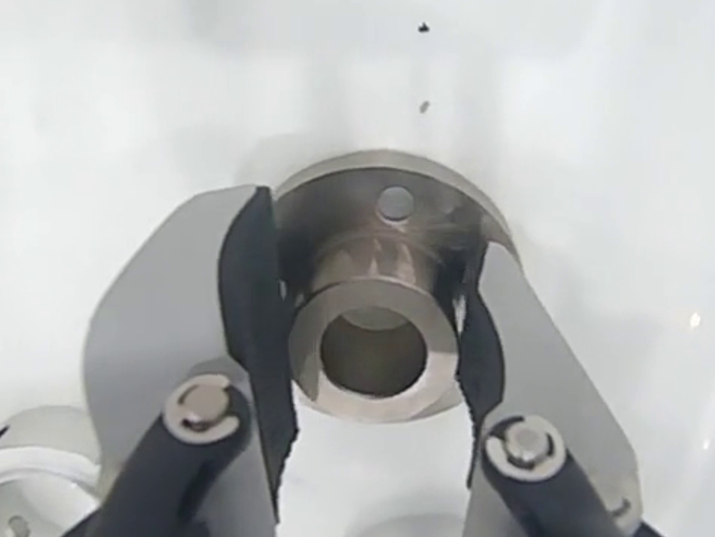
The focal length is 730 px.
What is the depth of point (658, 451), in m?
0.16
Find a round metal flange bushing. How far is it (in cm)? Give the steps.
Location: (377, 233)
Edge pixels: (386, 153), (412, 418)
Span in the image = √((412 − 386)² + (418 − 153)²) = 266 px
Real span ≈ 4.8 cm
Distance = focal length × real span / span in the image = 730 × 4.8 / 266 = 13.2 cm
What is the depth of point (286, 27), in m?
0.12
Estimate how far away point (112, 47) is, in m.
0.13
